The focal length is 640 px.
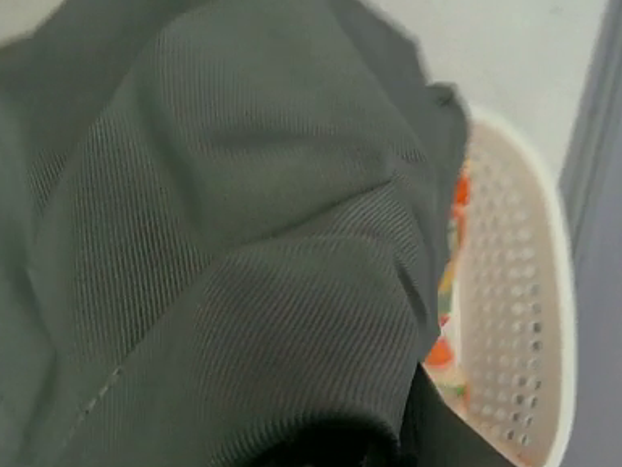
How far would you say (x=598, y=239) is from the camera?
0.52m

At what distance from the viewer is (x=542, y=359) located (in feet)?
1.18

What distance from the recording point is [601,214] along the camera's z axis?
1.720 feet

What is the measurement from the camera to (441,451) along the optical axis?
0.269 feet

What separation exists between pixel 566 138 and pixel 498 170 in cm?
16.4

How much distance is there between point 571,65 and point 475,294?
225mm

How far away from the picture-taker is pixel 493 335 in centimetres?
39.5

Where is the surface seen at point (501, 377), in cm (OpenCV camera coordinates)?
(12.0, 9.1, 38.3)

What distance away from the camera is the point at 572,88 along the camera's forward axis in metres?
0.50

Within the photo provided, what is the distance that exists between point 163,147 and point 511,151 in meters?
0.25

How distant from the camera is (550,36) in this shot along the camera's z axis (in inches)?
19.42

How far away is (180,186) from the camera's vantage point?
0.15 m

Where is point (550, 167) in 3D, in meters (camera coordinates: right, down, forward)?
(0.188, -0.053, 0.483)

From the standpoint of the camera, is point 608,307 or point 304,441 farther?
point 608,307

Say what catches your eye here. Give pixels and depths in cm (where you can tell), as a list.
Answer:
- white basket [522, 336]: 37.4 cm
- grey skirt [201, 239]

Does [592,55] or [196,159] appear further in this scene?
[592,55]

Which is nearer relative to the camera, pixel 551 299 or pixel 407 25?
pixel 551 299

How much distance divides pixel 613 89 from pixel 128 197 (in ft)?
1.65
